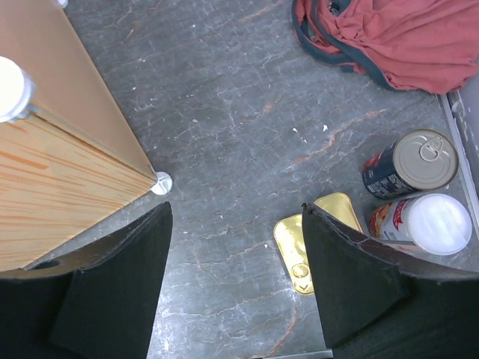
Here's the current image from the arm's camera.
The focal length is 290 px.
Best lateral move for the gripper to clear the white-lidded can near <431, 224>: left.
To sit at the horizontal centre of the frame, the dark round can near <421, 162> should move left.
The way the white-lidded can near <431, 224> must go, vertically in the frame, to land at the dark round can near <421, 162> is up.
